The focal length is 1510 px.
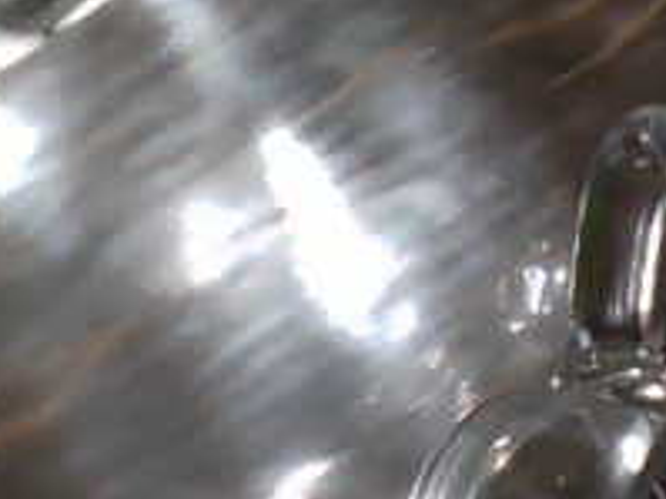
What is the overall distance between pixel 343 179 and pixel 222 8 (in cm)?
6.6

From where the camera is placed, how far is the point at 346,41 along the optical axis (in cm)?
47.2

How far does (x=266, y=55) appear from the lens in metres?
0.47

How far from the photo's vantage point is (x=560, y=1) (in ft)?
1.53

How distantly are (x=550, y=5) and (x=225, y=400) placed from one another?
0.517 feet

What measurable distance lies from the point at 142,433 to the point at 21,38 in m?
0.13

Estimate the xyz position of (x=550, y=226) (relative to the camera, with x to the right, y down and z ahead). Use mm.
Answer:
(67, -7, 463)

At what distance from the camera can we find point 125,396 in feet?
1.53

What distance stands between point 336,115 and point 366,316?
0.06 meters

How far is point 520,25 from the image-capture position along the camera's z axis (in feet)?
1.53

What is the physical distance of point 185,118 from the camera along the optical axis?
0.47 meters

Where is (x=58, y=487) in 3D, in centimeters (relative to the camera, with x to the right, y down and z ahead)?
(-8.5, 7.3, 46.7)

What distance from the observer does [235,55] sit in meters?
0.47

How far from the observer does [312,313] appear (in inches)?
18.35

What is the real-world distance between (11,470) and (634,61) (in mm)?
229

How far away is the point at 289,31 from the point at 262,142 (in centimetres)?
3.6

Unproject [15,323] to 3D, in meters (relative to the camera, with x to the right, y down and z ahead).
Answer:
(-0.099, 0.023, 0.472)

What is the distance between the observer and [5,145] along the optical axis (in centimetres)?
47.7
